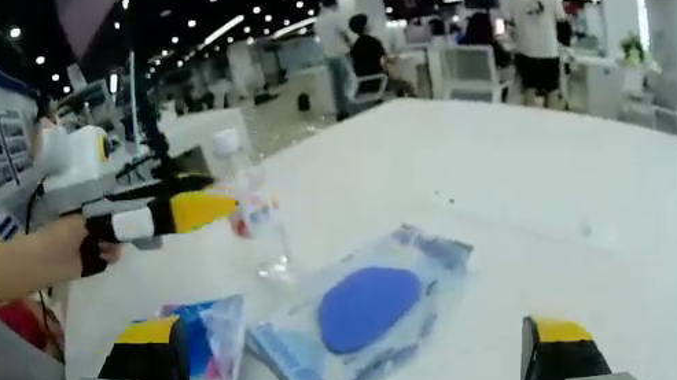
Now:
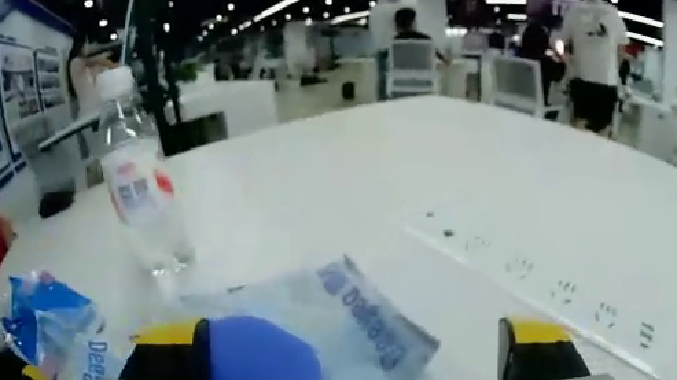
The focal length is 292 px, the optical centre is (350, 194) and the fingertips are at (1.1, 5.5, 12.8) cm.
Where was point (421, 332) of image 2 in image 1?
[462, 244]
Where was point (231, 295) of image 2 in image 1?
[345, 262]
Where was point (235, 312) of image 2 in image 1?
[354, 269]
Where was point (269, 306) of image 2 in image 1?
[373, 260]
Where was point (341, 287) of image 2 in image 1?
[409, 238]
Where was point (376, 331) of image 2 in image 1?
[438, 253]
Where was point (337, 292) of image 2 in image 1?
[409, 242]
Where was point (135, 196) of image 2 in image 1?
[262, 217]
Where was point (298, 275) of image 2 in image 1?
[379, 240]
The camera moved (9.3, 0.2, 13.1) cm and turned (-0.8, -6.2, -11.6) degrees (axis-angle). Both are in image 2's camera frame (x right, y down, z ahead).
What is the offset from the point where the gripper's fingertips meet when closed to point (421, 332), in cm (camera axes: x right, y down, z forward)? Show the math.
Match in image 1: (462, 244)
Lens distortion: too large to triangulate
Depth ≈ 13.1 cm
Right of the camera ≈ 3.5 cm
Down from the camera ≈ 6.9 cm
Offset = (right, down, depth) - fingertips = (3.5, 6.9, 13.1) - (1.1, 5.5, 12.8) = (2.4, 1.4, 0.3) cm
If I closed now, would that point be between the fingertips? maybe
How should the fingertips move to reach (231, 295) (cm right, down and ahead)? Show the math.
Match in image 1: (345, 262)
Lens distortion: too large to triangulate
Depth ≈ 18.3 cm
Right of the camera ≈ -8.3 cm
Down from the camera ≈ 7.0 cm
Offset = (right, down, depth) - fingertips = (-8.3, 7.0, 18.3) - (1.1, 5.5, 12.8) = (-9.4, 1.5, 5.5) cm
If I closed now, would that point be between the fingertips? no
